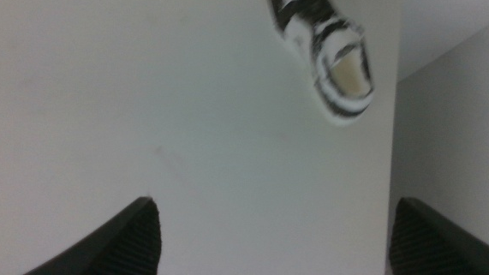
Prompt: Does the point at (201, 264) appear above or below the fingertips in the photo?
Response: Below

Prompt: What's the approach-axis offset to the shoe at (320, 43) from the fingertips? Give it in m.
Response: About 0.247 metres

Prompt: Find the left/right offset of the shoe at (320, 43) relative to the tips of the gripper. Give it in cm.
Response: 4.9 centimetres right

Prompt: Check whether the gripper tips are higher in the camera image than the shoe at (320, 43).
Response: No

